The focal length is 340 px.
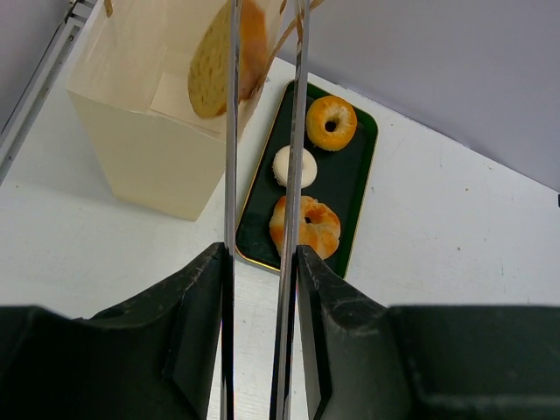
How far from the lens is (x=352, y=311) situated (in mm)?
77

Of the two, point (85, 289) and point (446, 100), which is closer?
point (85, 289)

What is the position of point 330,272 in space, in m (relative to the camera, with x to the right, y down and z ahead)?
(0.018, 0.019, 0.108)

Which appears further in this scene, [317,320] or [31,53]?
[31,53]

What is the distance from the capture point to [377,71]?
1.899ft

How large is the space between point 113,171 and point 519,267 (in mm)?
746

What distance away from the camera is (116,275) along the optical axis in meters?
0.436

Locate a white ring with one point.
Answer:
[309, 170]

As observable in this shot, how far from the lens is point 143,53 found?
0.389m

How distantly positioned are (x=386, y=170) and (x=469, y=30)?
238 mm

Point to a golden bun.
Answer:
(305,225)

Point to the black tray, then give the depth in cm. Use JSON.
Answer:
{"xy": [360, 188], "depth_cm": 57.2}

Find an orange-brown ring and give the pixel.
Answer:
(332, 123)

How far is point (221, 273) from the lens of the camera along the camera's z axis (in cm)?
13.7

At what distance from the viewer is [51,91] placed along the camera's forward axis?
456 mm

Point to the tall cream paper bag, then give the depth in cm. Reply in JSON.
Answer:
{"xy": [144, 149], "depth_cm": 27.3}

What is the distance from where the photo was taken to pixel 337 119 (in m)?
0.563

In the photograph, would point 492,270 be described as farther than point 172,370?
Yes

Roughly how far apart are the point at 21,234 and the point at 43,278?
61mm

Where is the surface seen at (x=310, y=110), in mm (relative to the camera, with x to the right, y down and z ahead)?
(59, -164, 550)

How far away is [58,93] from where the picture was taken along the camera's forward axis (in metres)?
0.458

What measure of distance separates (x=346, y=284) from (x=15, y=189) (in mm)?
470
